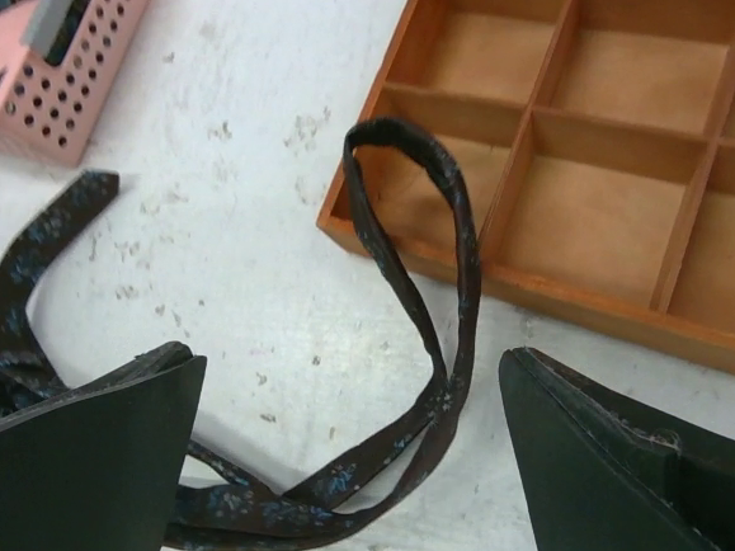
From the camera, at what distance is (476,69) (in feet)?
1.129

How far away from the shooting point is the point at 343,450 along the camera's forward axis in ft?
1.013

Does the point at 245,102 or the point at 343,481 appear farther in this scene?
the point at 245,102

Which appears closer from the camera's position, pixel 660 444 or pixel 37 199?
pixel 660 444

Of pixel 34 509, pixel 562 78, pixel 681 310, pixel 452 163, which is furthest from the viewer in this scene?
pixel 562 78

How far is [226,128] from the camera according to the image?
1.315ft

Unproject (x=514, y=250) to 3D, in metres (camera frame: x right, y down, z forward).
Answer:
(0.081, -0.013, 0.305)

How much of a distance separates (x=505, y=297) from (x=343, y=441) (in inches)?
4.75

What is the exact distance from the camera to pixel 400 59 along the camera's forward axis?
31.9 cm

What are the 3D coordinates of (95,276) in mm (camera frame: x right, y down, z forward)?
(-200, 1, 402)

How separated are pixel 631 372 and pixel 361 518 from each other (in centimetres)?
15.2

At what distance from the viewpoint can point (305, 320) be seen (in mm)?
338

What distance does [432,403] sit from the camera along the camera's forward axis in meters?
0.296

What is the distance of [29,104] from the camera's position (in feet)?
1.264

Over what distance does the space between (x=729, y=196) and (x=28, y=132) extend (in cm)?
44.3

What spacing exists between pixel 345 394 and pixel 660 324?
0.167 metres

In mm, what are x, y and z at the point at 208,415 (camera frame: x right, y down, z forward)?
(-99, 88, 341)

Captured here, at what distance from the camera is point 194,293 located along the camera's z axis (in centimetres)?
37.0

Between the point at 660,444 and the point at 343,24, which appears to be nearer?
the point at 660,444

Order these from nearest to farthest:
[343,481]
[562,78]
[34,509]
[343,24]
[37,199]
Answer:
[34,509]
[343,481]
[562,78]
[343,24]
[37,199]

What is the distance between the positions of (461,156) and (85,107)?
30.1 cm

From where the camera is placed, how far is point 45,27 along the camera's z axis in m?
0.374

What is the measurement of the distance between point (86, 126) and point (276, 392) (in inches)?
10.80
